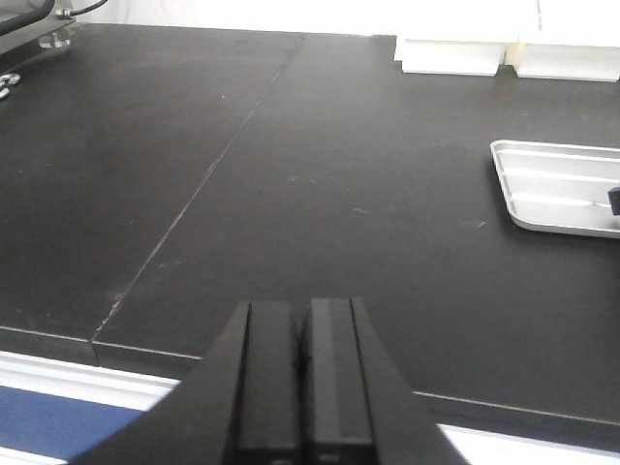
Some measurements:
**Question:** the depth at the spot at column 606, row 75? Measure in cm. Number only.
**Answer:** 64.4

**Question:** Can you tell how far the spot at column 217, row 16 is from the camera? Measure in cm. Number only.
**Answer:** 91.6

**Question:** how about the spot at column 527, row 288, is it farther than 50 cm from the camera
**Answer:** no

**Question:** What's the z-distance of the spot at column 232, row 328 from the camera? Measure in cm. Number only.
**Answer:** 10.2

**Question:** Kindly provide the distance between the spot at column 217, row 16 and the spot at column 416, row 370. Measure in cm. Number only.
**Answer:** 81.8

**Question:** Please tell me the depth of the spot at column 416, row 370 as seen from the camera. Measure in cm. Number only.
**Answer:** 27.9

